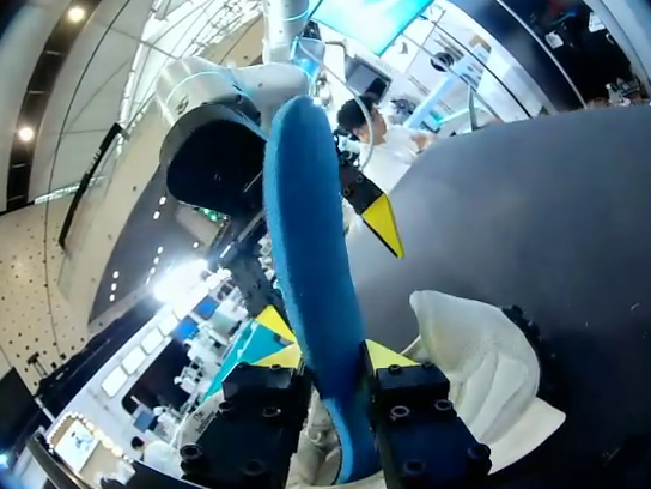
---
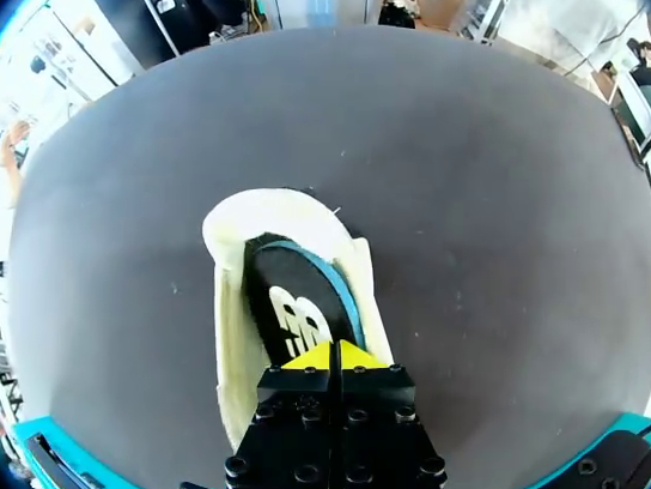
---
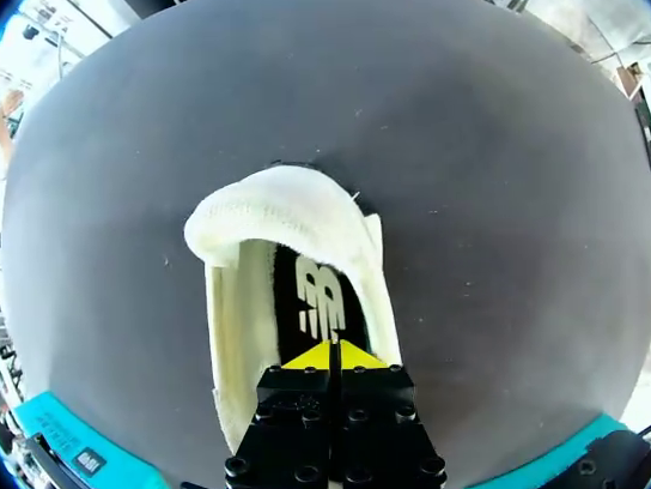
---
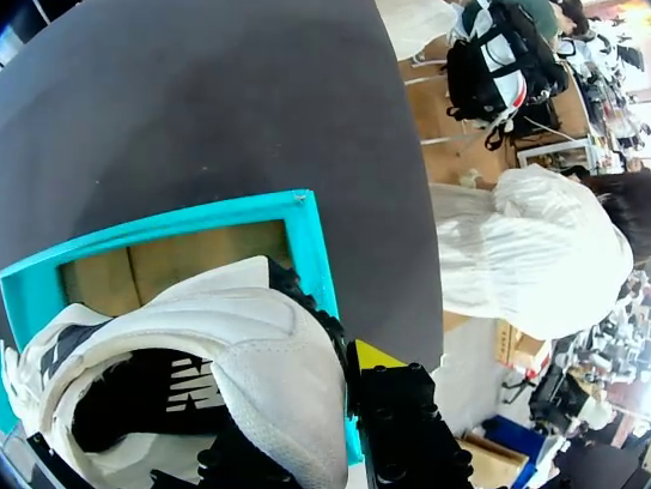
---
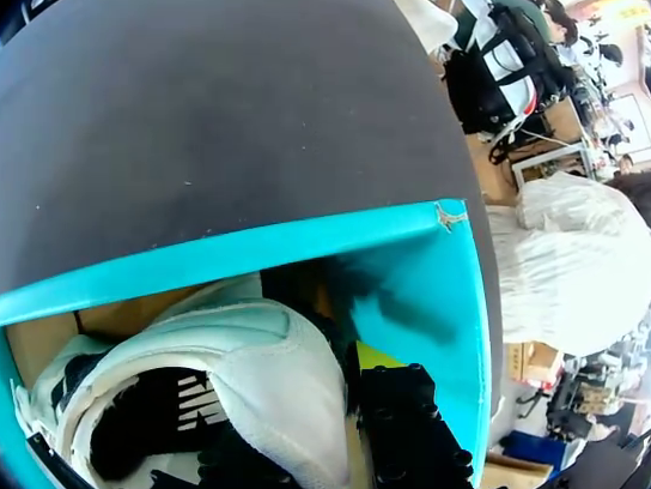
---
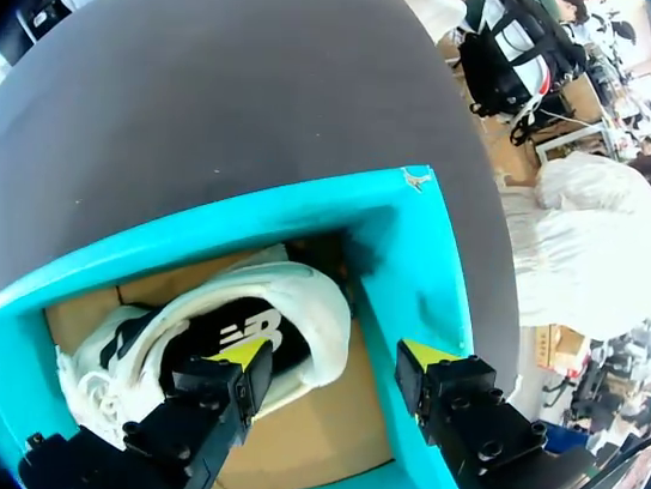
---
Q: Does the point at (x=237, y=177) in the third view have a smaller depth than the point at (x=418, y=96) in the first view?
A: yes
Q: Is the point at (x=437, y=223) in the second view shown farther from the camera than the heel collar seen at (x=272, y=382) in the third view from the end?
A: yes
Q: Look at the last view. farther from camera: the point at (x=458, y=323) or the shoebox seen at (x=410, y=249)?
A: shoebox seen at (x=410, y=249)
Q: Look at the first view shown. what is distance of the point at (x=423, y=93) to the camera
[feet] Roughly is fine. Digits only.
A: 12
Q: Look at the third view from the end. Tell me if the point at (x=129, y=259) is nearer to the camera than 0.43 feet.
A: no
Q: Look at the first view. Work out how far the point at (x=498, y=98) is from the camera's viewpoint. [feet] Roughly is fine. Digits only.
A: 4
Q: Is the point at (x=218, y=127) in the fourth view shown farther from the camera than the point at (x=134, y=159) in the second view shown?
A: yes
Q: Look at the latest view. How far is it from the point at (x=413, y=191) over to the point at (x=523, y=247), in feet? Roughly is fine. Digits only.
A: 2
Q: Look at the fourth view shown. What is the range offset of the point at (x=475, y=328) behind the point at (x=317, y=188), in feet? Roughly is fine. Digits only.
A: 4
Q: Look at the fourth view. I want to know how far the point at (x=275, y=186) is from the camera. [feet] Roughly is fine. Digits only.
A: 1
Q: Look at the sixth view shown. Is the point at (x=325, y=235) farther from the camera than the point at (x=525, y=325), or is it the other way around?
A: point at (x=525, y=325)
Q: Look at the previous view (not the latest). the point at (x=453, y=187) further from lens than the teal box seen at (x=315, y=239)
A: yes
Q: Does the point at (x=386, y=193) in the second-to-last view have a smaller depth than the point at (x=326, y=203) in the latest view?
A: no
